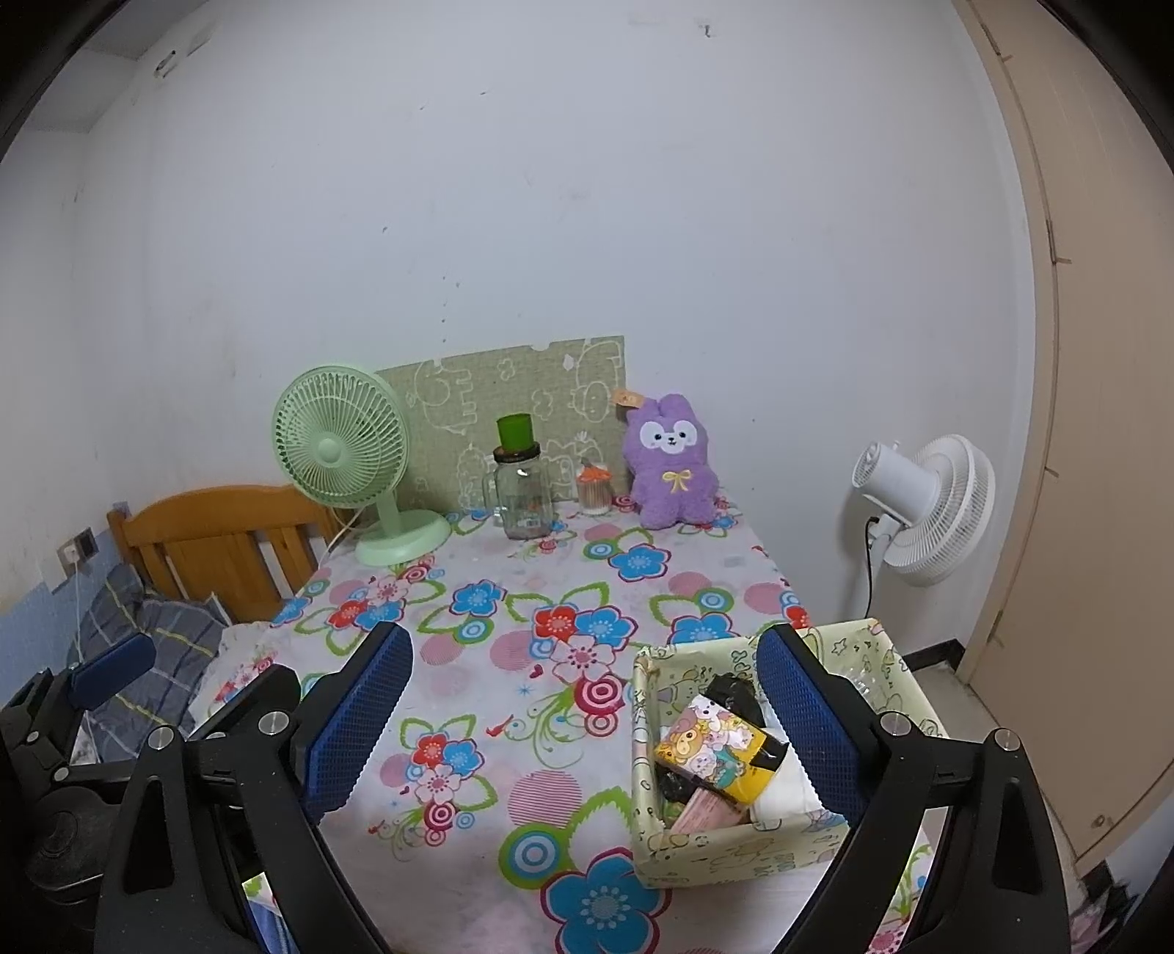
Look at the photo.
In reality, the purple plush rabbit is 4.8 inches wide.
The estimated depth of the purple plush rabbit from the camera is 27.2 inches.
